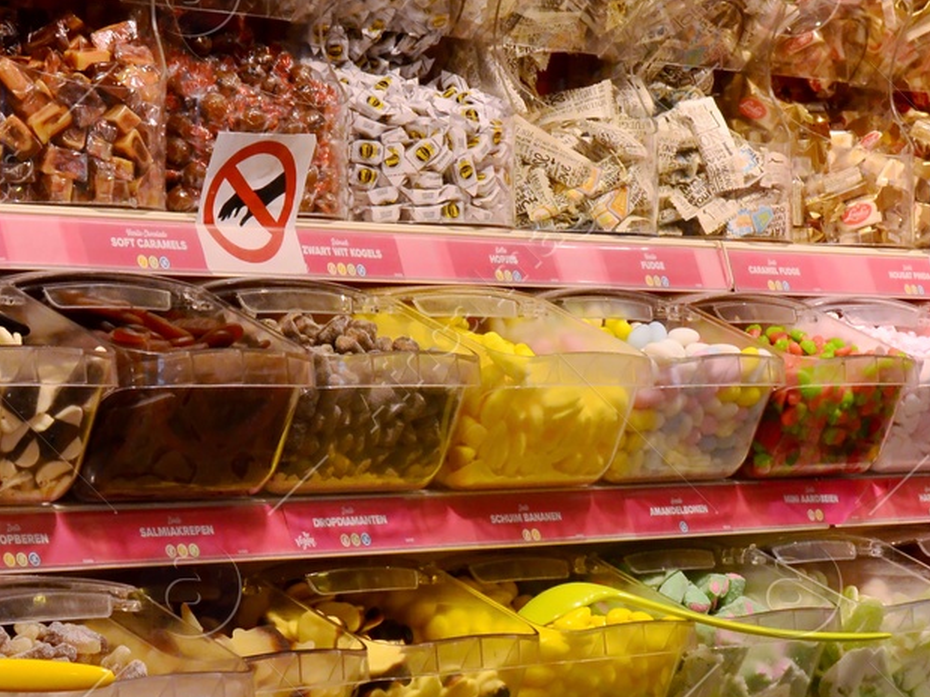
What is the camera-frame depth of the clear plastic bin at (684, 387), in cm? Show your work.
Edge pixels: (543, 296), (739, 467)
True size across the view ≈ 33.8 cm
Apparent size = √((739 − 543)² + (467 − 296)²) = 260 px
Focal length ≈ 2050 px
Depth = focal length × true size ÷ apparent size = 2050 × 33.8 ÷ 260 = 266.5 cm
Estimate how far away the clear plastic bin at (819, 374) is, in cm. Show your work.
Edge pixels: (699, 302), (874, 460)
True size across the view ≈ 32.5 cm
Apparent size = √((874 − 699)² + (460 − 302)²) = 236 px
Depth = focal length × true size ÷ apparent size = 2050 × 32.5 ÷ 236 = 282.3 cm
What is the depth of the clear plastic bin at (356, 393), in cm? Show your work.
Edge pixels: (221, 290), (434, 475)
True size across the view ≈ 31.7 cm
Apparent size = √((434 − 221)² + (475 − 290)²) = 282 px
Depth = focal length × true size ÷ apparent size = 2050 × 31.7 ÷ 282 = 230.4 cm
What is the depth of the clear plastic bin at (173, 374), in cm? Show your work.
Edge pixels: (12, 279), (264, 483)
True size across the view ≈ 33.8 cm
Apparent size = √((264 − 12)² + (483 − 279)²) = 324 px
Depth = focal length × true size ÷ apparent size = 2050 × 33.8 ÷ 324 = 213.9 cm
